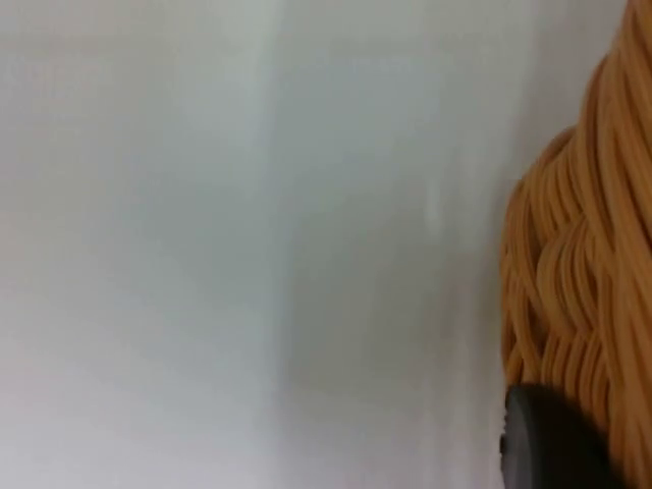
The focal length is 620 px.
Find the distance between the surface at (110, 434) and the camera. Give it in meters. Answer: Roughly 0.160 m.
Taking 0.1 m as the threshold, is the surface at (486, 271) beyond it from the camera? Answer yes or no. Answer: Yes.
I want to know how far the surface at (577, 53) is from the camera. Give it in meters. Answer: Roughly 0.203 m.
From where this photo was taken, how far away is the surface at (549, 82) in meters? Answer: Roughly 0.200 m.
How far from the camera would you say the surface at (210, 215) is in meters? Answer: Roughly 0.170 m.
